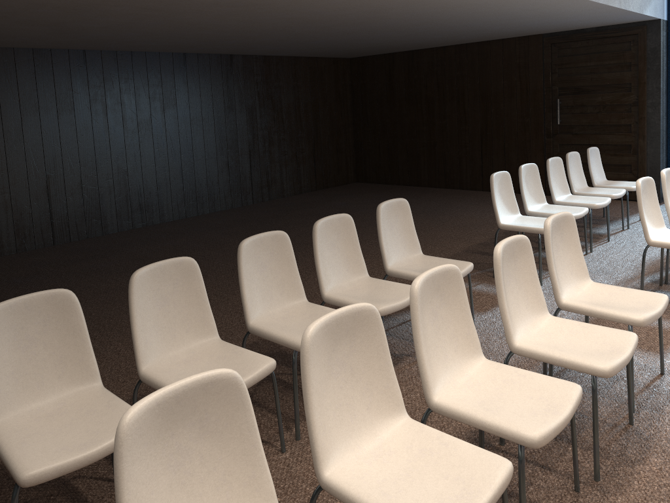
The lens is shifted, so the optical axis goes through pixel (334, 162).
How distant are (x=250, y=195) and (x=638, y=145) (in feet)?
19.2

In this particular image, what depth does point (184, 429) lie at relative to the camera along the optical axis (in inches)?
58.2

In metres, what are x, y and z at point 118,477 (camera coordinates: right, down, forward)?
(-0.50, 0.72, 1.32)

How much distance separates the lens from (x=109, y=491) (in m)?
2.44

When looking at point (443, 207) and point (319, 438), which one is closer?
point (319, 438)

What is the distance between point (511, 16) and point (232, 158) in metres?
4.84

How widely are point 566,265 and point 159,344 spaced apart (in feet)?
7.34

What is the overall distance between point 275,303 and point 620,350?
1.71 meters

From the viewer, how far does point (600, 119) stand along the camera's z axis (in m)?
8.21

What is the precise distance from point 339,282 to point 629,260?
322 cm

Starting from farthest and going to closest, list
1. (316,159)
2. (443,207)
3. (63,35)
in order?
1. (316,159)
2. (443,207)
3. (63,35)

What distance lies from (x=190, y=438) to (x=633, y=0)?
22.7ft

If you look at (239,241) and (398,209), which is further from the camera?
(239,241)

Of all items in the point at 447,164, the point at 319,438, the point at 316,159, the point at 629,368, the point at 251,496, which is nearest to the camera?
the point at 251,496

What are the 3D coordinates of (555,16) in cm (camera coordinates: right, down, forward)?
(258, -171, 669)

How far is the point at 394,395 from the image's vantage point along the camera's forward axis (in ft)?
6.61

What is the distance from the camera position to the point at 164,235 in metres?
7.49

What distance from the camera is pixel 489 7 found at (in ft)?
18.9

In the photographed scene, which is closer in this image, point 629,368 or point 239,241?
point 629,368

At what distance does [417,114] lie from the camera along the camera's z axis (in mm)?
10303

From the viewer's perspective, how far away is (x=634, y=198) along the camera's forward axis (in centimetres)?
801

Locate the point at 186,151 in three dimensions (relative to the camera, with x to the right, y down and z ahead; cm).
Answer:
(-224, -17, 861)

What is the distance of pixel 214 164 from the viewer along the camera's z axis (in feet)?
29.5
